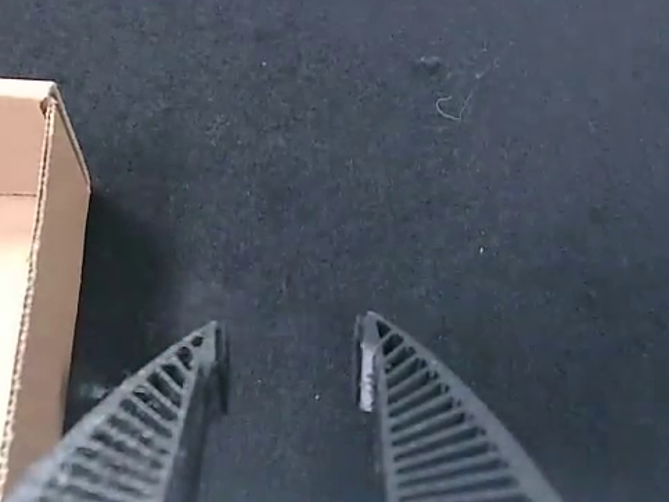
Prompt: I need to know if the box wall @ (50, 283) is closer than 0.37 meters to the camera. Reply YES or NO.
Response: YES

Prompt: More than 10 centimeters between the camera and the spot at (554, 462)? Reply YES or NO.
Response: YES

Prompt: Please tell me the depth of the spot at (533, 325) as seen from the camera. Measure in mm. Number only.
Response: 212

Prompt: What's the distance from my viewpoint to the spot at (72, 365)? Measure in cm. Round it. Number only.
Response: 19

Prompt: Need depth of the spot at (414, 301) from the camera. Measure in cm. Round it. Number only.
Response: 21

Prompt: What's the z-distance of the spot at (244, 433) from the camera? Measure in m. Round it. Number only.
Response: 0.18

